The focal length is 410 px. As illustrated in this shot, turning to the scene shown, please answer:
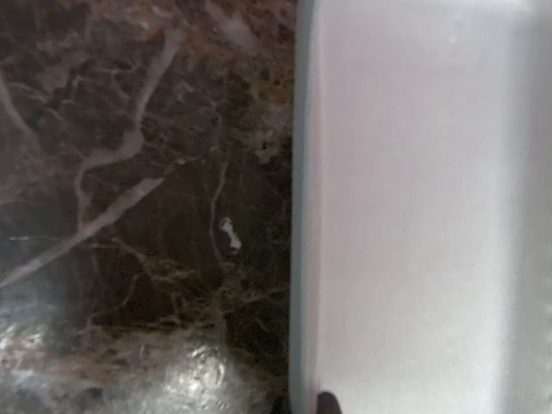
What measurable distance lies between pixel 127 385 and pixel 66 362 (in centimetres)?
1.6

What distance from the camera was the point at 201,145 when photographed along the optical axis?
0.353 ft

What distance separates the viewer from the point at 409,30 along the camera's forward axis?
0.100m

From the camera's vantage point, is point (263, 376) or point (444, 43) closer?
point (444, 43)

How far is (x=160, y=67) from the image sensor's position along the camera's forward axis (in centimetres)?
10.1

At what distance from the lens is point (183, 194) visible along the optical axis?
0.356ft

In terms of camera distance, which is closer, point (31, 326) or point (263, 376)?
point (31, 326)

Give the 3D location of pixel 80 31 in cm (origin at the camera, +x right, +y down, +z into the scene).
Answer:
(-4.4, -3.8, 9.5)

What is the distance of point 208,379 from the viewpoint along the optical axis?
0.121 m

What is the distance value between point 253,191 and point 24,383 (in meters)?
0.070

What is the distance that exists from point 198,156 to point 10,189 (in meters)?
0.042

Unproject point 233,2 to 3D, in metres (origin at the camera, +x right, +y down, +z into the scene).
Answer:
(-0.011, -0.049, 0.103)

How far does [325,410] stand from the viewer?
86 millimetres

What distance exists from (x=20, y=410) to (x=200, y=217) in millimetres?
61

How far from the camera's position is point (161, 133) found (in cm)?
10.4

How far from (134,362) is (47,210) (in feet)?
0.140

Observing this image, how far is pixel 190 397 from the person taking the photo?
12.0 cm

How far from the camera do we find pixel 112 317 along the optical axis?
109mm

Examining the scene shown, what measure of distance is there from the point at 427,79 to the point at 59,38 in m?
0.088

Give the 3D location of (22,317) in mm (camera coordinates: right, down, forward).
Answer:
(-60, 24, 103)
